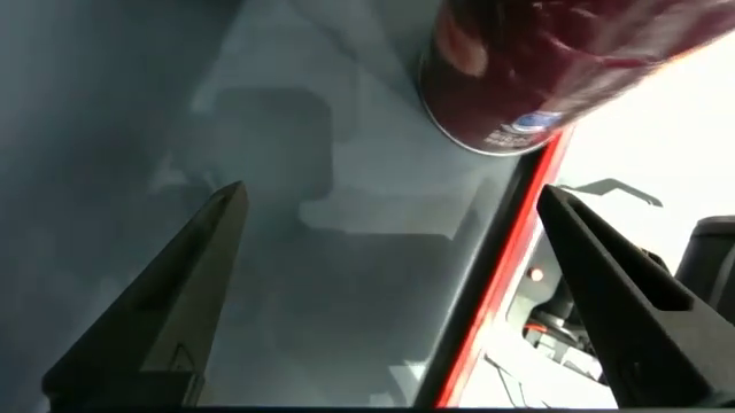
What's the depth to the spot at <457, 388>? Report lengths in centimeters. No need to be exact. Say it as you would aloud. Fourteen centimetres
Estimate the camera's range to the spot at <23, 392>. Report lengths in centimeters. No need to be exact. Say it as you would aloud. Fifteen centimetres
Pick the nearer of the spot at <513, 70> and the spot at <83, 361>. The spot at <83, 361>
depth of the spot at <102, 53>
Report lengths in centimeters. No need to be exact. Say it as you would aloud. Sixteen centimetres
